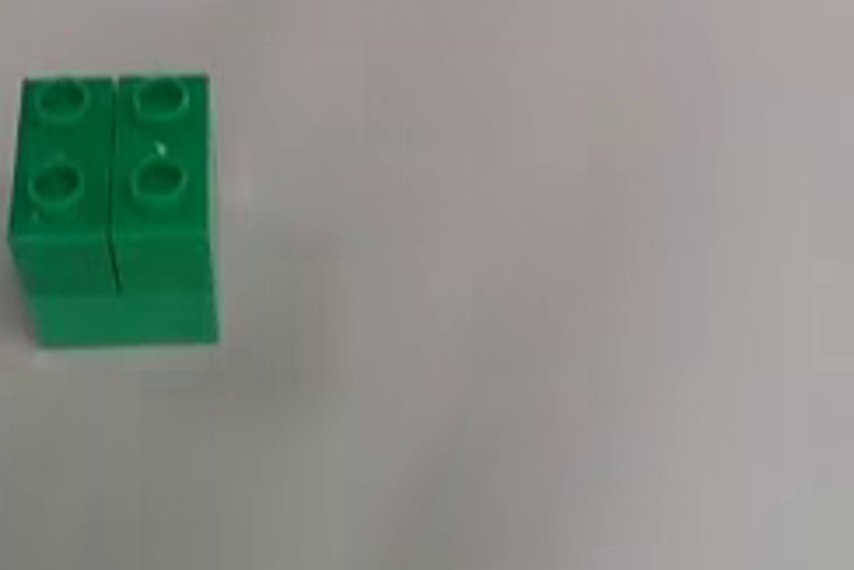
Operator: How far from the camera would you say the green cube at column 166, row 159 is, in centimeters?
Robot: 21.0 centimeters
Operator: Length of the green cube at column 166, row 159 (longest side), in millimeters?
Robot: 33 millimeters
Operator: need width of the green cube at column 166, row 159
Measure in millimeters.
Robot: 15 millimeters
